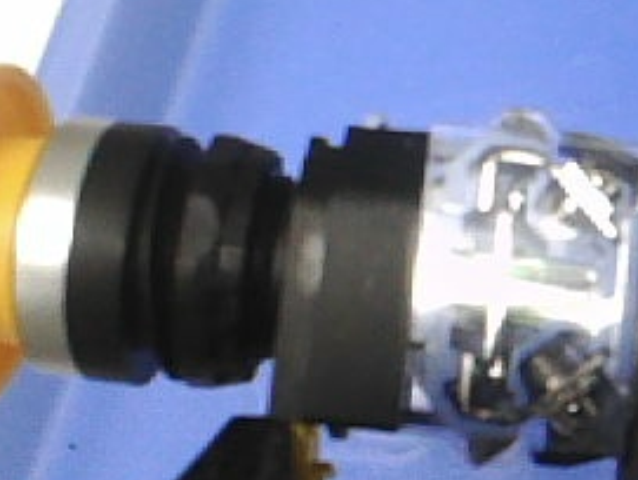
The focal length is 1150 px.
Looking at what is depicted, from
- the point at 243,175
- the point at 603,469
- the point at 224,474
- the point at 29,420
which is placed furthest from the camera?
the point at 29,420

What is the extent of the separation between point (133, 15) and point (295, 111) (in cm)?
4.7

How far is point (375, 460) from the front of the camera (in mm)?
289

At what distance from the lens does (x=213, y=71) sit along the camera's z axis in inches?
12.51

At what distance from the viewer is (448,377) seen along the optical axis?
120mm

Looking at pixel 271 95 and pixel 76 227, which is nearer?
pixel 76 227

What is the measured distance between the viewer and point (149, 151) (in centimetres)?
12.9

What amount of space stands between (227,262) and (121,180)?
0.014 metres

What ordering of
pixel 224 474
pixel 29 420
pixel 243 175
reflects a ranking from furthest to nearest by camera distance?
pixel 29 420 → pixel 243 175 → pixel 224 474

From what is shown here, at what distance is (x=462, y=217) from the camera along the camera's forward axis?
121 mm

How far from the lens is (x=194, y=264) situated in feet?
0.415

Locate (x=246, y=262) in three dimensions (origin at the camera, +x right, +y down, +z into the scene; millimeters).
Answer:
(-8, 2, 126)

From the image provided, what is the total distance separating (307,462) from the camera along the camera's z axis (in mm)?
126

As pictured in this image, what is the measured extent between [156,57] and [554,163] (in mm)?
208

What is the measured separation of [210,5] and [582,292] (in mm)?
222

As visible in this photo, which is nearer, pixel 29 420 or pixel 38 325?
pixel 38 325

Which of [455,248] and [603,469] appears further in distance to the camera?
[603,469]

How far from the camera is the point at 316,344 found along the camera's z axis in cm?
12.1

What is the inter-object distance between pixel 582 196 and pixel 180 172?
0.044m

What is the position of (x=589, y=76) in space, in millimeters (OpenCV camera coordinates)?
(70, -42, 292)

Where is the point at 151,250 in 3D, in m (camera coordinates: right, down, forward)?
(-0.018, 0.001, 0.126)

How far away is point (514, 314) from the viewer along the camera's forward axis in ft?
0.388

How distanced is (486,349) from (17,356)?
56 mm
